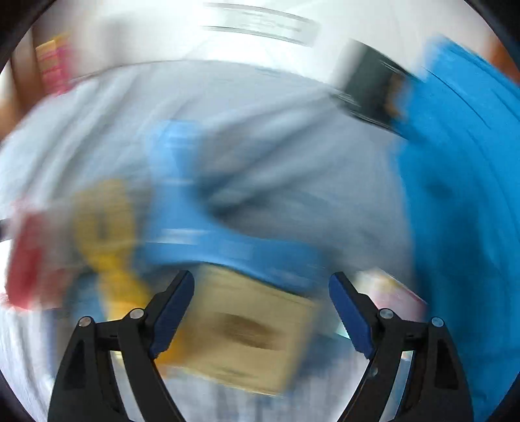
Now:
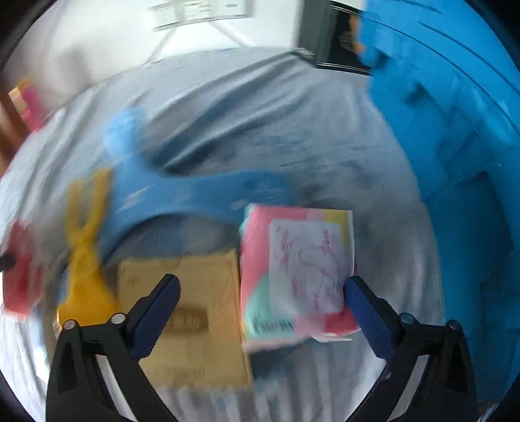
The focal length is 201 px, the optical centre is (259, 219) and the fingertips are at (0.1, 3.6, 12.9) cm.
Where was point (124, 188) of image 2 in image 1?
[167, 218]
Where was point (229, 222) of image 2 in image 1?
[270, 281]
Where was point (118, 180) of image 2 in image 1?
[159, 205]
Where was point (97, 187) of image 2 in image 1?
[127, 199]
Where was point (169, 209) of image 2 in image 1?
[215, 260]
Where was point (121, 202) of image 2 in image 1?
[161, 232]
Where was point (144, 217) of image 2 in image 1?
[188, 261]
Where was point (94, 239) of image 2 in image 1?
[131, 263]
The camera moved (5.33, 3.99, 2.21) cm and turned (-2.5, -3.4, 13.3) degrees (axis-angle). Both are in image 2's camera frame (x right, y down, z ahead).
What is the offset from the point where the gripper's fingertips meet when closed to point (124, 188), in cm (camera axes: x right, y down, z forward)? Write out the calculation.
In image 1: (167, 218)
Lens distortion: too large to triangulate
Estimated depth ≈ 16.1 cm
Right of the camera ≈ -13.1 cm
Down from the camera ≈ -3.1 cm
From the fingertips = (right, down, depth) − fingertips = (-13.1, -3.1, 16.1) − (0.1, 3.6, 12.9) = (-13.2, -6.7, 3.2) cm
Between the fingers? no
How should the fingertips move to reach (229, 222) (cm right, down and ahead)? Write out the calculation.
In image 1: (270, 281)
Lens distortion: small
Corrected for the turn = (270, 281) rotated by (2.5, 3.4, -13.3) degrees = (295, 266)
Parallax in x = 295 − 229 = 66 px
Pixels from centre = 295 − 259 = 36 px
Depth = (focal length × move right − pixels from centre × move ahead) ÷ parallax = (201 × 5.33 − 36 × 2.21) ÷ 66 = (1071.33 − 79.56) ÷ 66 = 991.77 ÷ 66 = 15.0 cm
Right of the camera = (x − centre x) × depth ÷ focal length = (229 − 259) × 15.0 ÷ 201 = -2.2 cm
Down from the camera = (y − centre y) × depth ÷ focal length = (222 − 219) × 15.0 ÷ 201 = 0.2 cm
From the fingertips = (right, down, depth) − fingertips = (-2.2, 0.2, 15.0) − (0.1, 3.6, 12.9) = (-2.3, -3.4, 2.1) cm
Between the fingers? no
